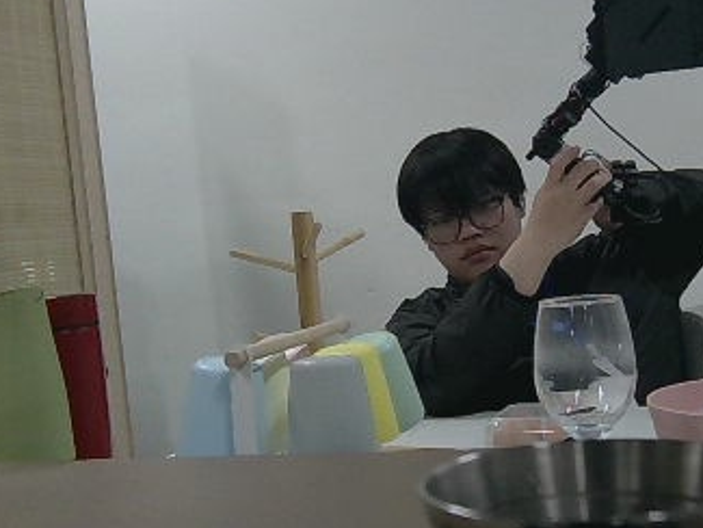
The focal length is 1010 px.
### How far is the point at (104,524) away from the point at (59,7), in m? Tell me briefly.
The point at (104,524) and the point at (59,7) sit about 1.63 meters from each other.

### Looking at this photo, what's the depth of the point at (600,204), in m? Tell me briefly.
The z-distance from the camera to the point at (600,204) is 1.32 meters.

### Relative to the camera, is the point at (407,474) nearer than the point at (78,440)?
Yes.

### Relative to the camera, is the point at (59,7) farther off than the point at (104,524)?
Yes.

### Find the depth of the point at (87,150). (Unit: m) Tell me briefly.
The point at (87,150) has a depth from the camera of 2.11 meters.

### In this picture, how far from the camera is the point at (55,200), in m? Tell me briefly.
The point at (55,200) sits 1.98 meters from the camera.

